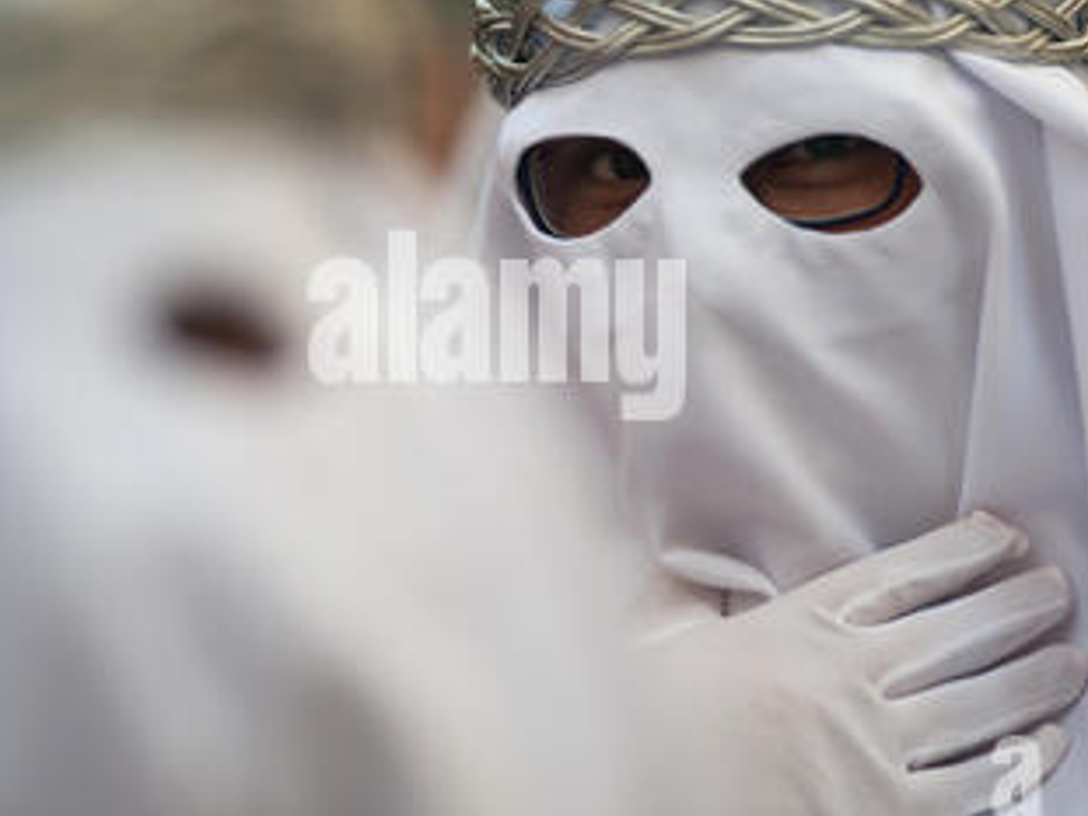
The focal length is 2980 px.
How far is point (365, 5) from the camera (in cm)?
66.5
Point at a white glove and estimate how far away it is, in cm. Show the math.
Location: (872, 695)
Edge pixels: (694, 775), (1068, 611)
Apparent span = √((1068 - 694)² + (775 - 611)²) = 408 px
True span ≈ 12.1 cm
Distance from the camera = focal length × true span / apparent span = 2980 × 12.1 / 408 = 88.4 cm
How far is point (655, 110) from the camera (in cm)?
90.0
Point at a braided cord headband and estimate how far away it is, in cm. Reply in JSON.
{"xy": [802, 5], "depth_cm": 88.2}
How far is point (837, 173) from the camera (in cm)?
89.9
